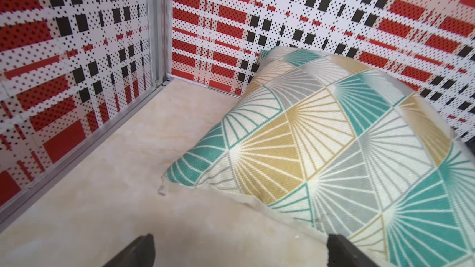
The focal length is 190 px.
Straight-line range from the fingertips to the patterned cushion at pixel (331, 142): 14.3cm.
